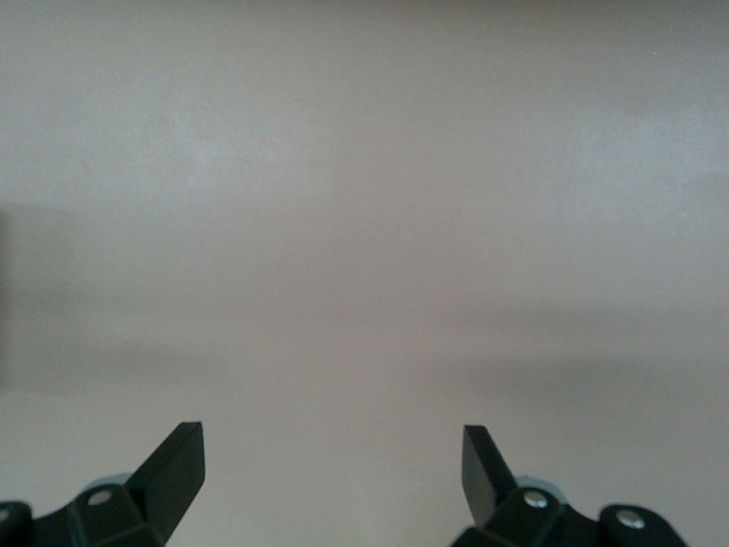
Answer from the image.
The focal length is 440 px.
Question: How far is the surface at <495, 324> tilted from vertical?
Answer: roughly 90 deg

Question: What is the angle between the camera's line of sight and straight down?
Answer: roughly 8 deg

